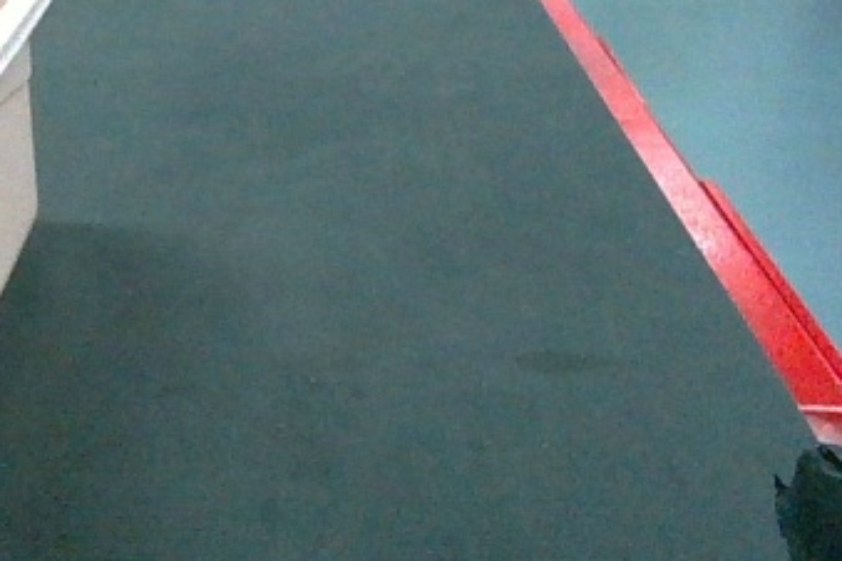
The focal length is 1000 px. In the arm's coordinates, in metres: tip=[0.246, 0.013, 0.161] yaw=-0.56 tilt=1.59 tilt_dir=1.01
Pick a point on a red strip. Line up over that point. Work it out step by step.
Red strip: pixel (833, 400)
Spot straight below the gripper: below the picture
Error right in the picture ≈ 0.233 m
Error up in the picture ≈ 0.283 m
Picture right, in the arm's axes = (cos(yaw), sin(yaw)) = (cos(-0.56), sin(-0.56)) = (0.847, -0.531)
Picture up, in the arm's axes = (-sin(yaw), cos(yaw)) = (0.531, 0.847)
Move = error right × picture right + error up × picture up = 0.233 × (0.847, -0.531) + 0.283 × (0.531, 0.847) = (0.348, 0.116) m
New position = tip + move = (0.246, 0.013) + (0.348, 0.116) = (0.594, 0.129) m
Length of the move = √(0.348² + 0.116²) = 0.367 m
Lined up to begin with (within 0.02 m)? 0.367 ≥ 0.02, so no
